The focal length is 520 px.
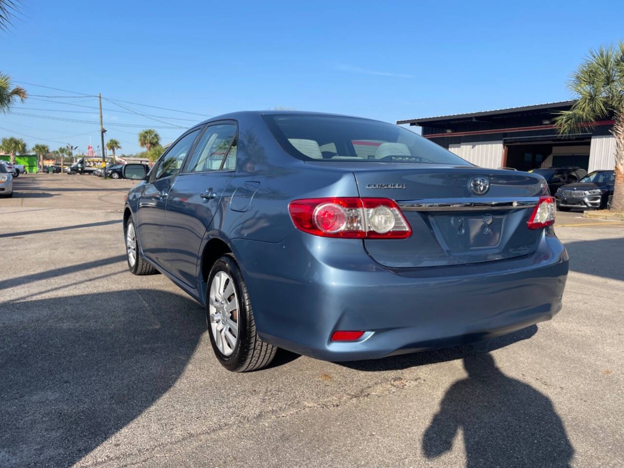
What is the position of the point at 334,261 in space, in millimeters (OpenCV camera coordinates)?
(104, 124, 2363)

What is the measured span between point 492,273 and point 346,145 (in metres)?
1.29

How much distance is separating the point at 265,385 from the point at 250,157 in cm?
136

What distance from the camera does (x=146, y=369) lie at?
317 cm

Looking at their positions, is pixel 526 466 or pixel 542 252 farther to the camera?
pixel 542 252

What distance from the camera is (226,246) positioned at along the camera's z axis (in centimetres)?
316

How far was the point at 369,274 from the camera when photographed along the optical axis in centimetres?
237

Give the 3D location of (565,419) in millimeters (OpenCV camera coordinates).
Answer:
(1318, 963, 2680)

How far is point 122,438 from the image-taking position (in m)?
2.40

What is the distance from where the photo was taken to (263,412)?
2682 mm

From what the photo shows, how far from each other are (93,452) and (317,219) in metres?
1.44

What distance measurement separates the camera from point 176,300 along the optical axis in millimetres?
4707

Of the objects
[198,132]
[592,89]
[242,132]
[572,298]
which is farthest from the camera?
[592,89]

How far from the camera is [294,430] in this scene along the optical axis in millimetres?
2520

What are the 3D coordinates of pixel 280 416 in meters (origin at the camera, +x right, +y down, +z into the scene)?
(-0.16, 0.94, 2.65)

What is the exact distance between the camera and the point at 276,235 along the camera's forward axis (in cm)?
258

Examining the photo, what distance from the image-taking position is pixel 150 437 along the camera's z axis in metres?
2.42

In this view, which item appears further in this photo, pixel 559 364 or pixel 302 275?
pixel 559 364

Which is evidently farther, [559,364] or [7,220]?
[7,220]

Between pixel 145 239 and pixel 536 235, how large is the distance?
3.43 m

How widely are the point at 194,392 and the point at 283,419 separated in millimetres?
583

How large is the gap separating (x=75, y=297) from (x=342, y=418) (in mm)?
3174

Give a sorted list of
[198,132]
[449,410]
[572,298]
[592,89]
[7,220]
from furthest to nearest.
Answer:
[592,89] > [7,220] > [572,298] > [198,132] > [449,410]
